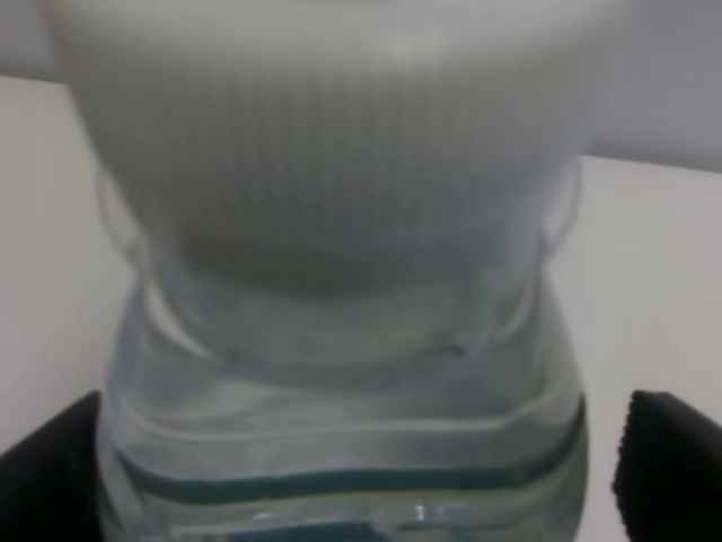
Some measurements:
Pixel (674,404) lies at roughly 4.4 in from the camera.
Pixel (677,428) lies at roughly 4.0 in from the camera.
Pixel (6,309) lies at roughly 8.9 in from the camera.
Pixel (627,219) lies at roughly 10.7 in from the camera.
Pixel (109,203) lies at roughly 10.5 in from the camera.
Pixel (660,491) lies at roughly 4.2 in from the camera.
